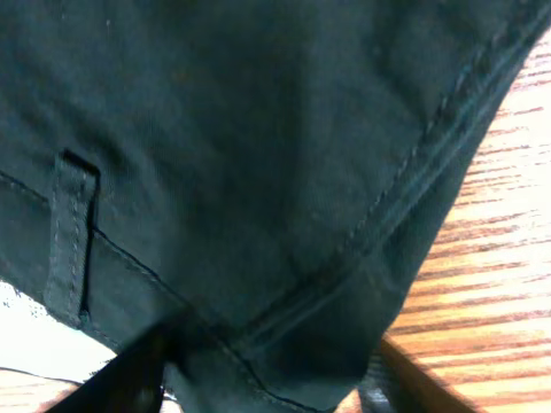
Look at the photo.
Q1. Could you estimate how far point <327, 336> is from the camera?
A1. I'd estimate 9 cm.

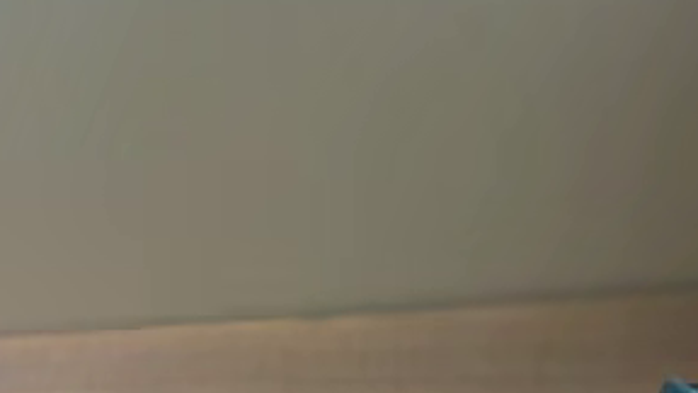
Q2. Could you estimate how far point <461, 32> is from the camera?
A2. I'd estimate 57 cm.

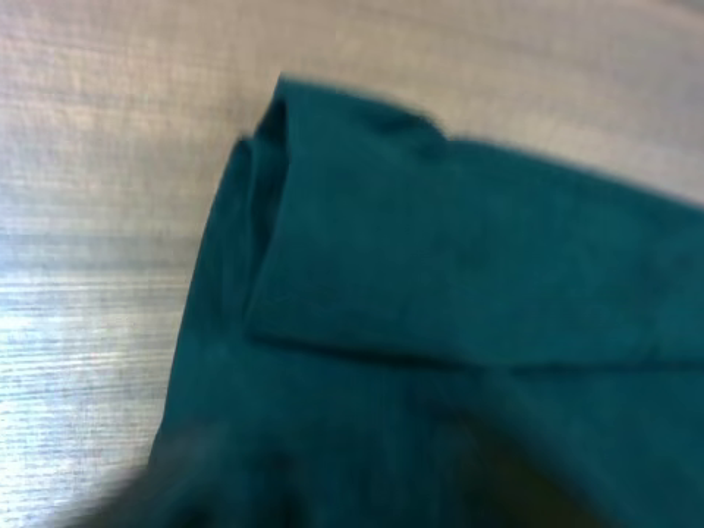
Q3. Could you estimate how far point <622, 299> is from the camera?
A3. I'd estimate 23 cm.

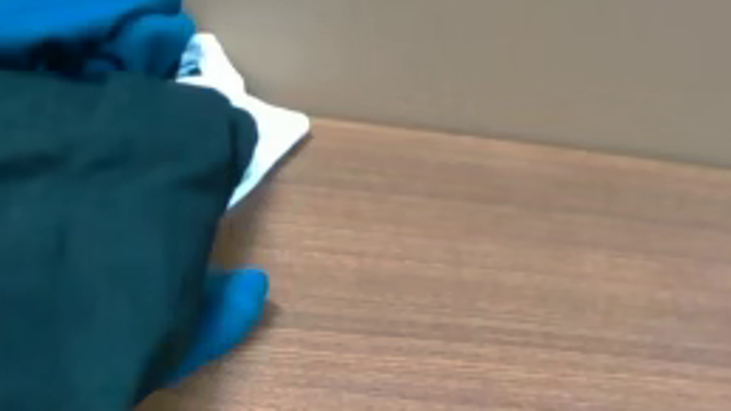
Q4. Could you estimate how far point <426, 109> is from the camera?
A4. I'd estimate 63 cm.

